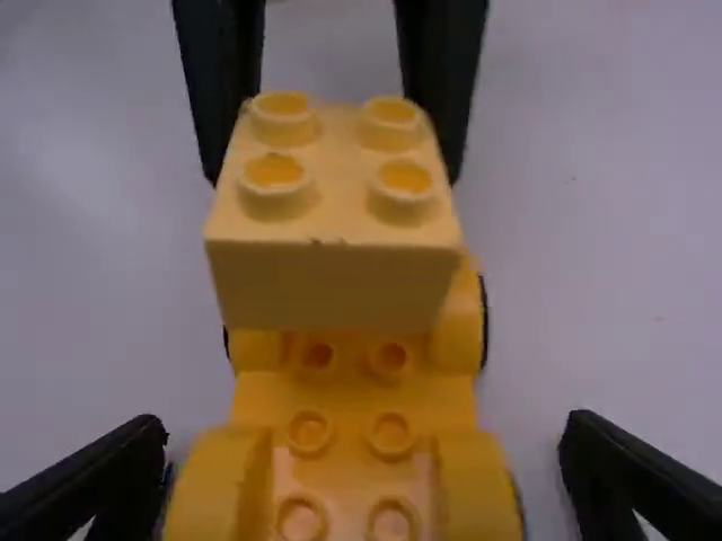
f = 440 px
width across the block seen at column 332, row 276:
3.1 cm
